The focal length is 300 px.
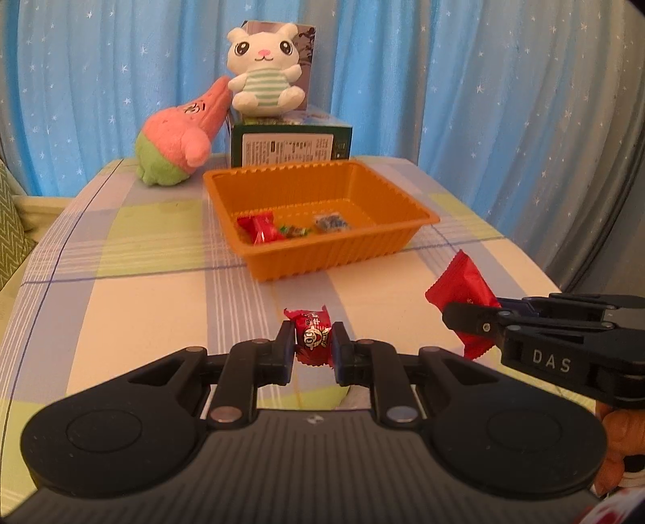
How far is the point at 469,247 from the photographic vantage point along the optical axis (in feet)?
1.522

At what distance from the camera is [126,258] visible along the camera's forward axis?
34.5 cm

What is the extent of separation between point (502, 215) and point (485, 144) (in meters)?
0.351

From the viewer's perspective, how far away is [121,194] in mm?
469

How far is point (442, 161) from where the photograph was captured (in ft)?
2.921

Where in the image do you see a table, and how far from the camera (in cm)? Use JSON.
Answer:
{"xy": [133, 306], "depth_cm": 28.7}

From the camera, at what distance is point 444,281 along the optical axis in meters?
0.197

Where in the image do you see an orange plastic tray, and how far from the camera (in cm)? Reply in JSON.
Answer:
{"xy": [419, 220], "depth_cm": 37.1}

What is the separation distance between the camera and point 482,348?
0.167 m

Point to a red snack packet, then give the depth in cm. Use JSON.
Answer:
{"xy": [260, 230], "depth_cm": 37.3}

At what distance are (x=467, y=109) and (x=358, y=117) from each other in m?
0.342

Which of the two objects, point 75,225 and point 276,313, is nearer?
point 276,313

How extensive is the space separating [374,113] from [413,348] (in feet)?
2.389

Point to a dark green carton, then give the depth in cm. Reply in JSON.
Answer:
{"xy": [290, 143], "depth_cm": 47.1}

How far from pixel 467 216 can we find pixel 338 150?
0.958ft

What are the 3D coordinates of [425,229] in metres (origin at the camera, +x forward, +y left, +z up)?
(0.488, -0.190, 0.042)

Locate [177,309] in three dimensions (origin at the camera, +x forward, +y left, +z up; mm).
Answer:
(297, 147, -59)

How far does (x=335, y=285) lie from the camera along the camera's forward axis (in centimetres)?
35.9

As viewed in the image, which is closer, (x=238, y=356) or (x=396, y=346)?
(x=238, y=356)

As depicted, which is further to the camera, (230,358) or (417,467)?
(230,358)

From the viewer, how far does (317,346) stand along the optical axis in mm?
142
